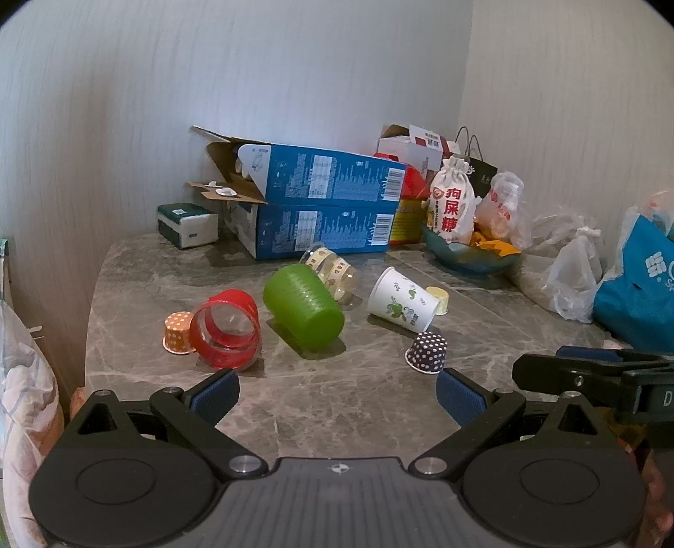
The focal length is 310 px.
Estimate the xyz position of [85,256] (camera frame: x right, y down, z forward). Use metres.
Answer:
(-0.557, -0.092, 0.527)

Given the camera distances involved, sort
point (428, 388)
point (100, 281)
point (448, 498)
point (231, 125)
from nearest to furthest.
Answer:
point (448, 498) < point (428, 388) < point (100, 281) < point (231, 125)

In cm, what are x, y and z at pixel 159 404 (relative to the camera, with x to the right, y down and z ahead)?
(-5.3, 3.2, 8.0)

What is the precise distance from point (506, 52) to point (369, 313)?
1108mm

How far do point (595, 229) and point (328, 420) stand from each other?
0.759 meters

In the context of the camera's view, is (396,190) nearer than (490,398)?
No

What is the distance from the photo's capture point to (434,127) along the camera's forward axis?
94.2cm

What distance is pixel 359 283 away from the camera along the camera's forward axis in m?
0.518

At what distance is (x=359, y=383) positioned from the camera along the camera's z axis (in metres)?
0.303

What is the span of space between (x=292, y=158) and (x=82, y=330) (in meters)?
0.638

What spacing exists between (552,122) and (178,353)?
1133mm

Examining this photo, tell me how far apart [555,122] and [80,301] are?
1.421 meters

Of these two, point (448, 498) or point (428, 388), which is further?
point (428, 388)

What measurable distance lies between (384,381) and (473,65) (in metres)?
1.206

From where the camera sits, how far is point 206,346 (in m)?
0.293

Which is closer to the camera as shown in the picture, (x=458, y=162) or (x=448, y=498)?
(x=448, y=498)

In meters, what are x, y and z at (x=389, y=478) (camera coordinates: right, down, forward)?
(0.011, 0.036, 0.055)

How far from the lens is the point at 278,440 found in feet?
0.749

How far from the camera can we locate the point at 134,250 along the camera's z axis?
0.510 metres

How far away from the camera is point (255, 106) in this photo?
613mm

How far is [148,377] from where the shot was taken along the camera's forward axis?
25.6 centimetres

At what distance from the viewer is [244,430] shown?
0.231 metres

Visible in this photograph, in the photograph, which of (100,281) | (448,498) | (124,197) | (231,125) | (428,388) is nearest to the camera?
(448,498)
